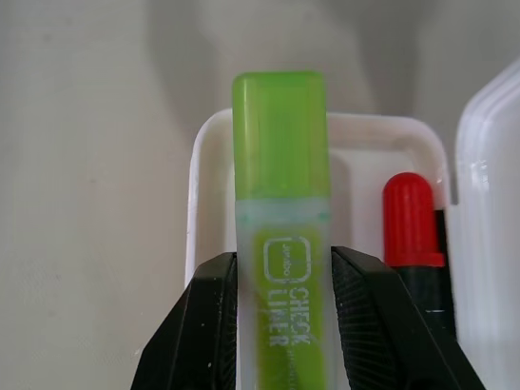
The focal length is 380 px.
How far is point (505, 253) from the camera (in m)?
0.144
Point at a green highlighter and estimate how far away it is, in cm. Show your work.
Pixel: (279, 116)
Endpoints: (238, 266), (329, 263)
Apparent span = √((329 − 238)² + (266 − 263)²) = 91 px
Physical span ≈ 2.3 cm
Distance = focal length × physical span / apparent span = 380 × 2.3 / 91 = 9.6 cm
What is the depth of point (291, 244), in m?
0.092
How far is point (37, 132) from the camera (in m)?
0.154
